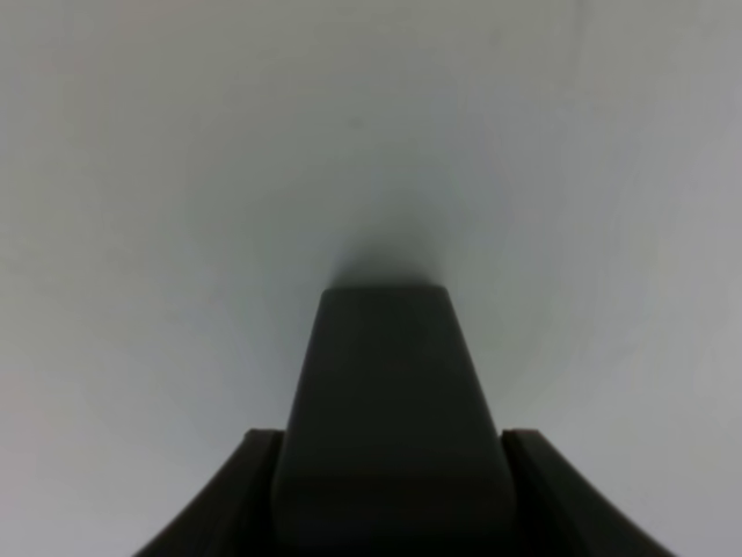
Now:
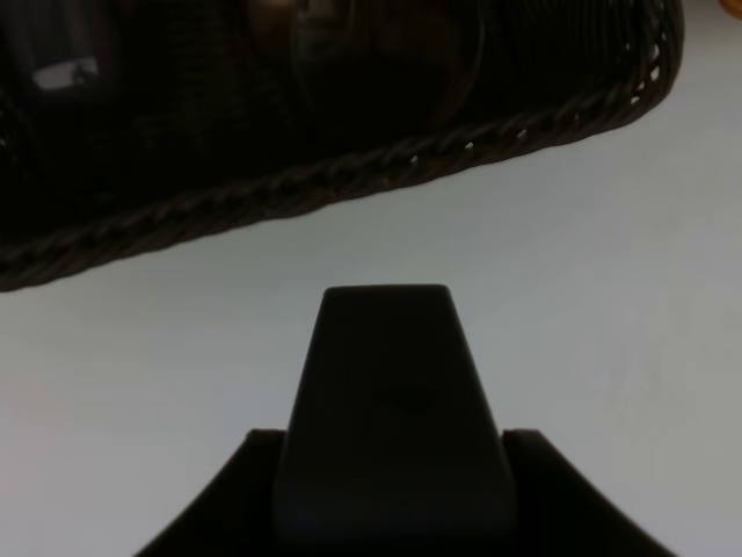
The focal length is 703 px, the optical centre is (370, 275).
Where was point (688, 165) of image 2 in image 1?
out of view
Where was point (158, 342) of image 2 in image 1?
out of view
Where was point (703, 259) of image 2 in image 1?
out of view
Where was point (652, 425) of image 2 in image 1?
[674, 98]
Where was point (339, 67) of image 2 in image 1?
out of view
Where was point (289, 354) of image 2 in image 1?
out of view
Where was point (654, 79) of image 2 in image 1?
out of view
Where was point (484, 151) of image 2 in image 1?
out of view
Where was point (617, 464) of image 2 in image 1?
[605, 191]
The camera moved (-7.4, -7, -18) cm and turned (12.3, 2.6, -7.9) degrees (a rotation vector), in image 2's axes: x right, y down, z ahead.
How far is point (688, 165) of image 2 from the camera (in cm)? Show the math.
Same point in image 1: out of view, so can't triangulate
Estimated depth ≈ 34.4 cm
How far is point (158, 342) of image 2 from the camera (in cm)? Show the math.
Same point in image 1: out of view, so can't triangulate
Estimated depth ≈ 34.1 cm
